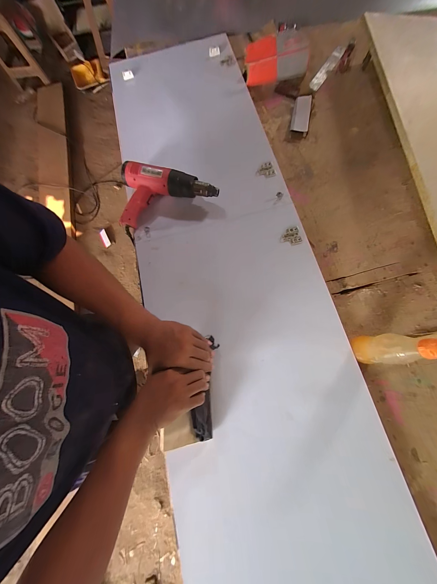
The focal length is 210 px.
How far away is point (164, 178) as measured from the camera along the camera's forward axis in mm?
583

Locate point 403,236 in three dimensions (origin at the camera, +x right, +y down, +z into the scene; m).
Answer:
(0.512, -0.153, 0.583)

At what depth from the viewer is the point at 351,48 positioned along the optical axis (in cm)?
77.5

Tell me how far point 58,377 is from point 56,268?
0.176 meters

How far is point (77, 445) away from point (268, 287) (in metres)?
0.490

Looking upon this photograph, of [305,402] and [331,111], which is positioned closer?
[305,402]

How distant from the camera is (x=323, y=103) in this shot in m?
0.730

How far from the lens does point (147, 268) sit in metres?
0.591

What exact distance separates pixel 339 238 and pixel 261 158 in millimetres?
339

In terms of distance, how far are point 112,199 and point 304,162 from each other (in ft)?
5.383

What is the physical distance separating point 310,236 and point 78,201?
1996 mm

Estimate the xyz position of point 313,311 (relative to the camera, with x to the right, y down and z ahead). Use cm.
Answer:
(24.2, 5.0, 53.9)

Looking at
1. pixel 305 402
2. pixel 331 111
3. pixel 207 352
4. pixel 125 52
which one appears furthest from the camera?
pixel 125 52

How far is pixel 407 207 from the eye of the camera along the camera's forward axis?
24.03 inches

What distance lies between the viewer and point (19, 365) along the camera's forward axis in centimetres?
21.1

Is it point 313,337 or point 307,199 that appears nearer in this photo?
point 313,337

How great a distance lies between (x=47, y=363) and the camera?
9.70 inches

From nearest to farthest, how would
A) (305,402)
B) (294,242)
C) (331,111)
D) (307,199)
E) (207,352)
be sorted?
(207,352), (305,402), (294,242), (307,199), (331,111)

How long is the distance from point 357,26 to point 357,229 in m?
0.810

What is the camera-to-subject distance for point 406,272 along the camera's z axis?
1.825ft

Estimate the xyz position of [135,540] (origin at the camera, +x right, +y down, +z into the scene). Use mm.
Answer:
(-446, 1339, 1137)

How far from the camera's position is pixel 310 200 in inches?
24.54
